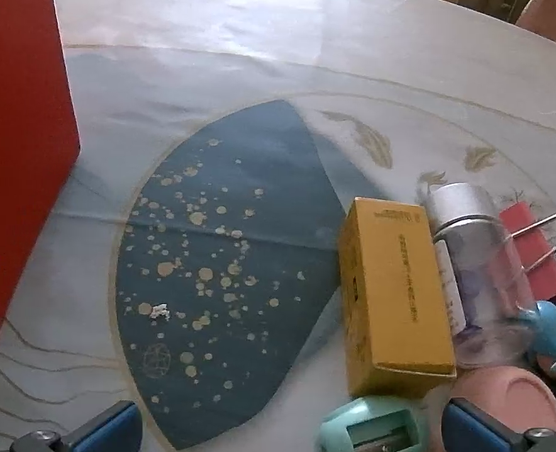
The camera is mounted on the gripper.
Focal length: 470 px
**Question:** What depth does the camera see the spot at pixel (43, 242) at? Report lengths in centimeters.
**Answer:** The spot at pixel (43, 242) sits about 19.1 centimeters away.

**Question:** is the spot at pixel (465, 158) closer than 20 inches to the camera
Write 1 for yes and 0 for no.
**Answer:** 1

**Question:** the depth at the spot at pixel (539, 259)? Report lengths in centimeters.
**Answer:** Estimated at 18.8 centimeters.

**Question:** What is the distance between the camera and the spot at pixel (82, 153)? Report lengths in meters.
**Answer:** 0.227 meters.

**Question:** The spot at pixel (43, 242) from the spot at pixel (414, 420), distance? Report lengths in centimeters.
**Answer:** Best guess: 16.7 centimeters.

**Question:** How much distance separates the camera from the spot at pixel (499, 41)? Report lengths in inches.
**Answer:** The spot at pixel (499, 41) sits about 15.1 inches away.

